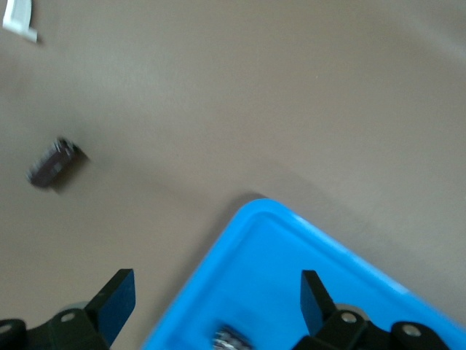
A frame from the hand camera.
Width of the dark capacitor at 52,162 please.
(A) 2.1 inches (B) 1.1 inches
(B) 1.1 inches
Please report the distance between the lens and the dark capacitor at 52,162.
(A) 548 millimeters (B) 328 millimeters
(B) 328 millimeters
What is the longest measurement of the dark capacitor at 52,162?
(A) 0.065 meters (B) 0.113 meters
(A) 0.065 meters
